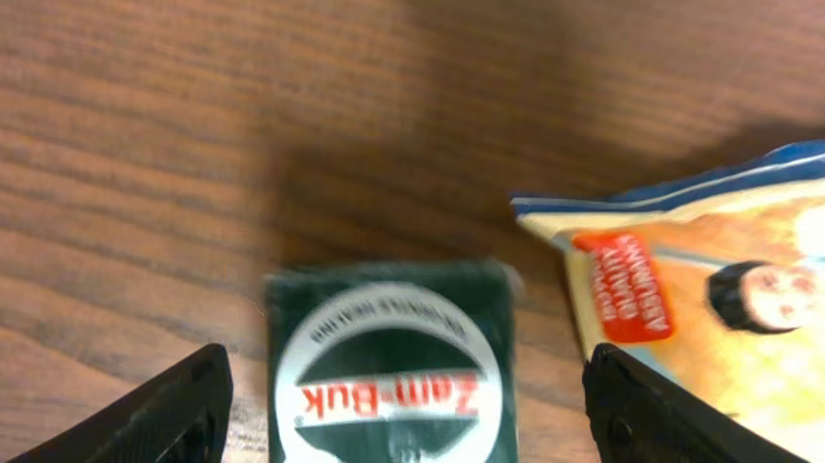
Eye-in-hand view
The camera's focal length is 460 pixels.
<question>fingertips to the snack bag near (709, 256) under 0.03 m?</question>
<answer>nope</answer>
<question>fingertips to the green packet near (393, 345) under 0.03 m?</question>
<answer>yep</answer>
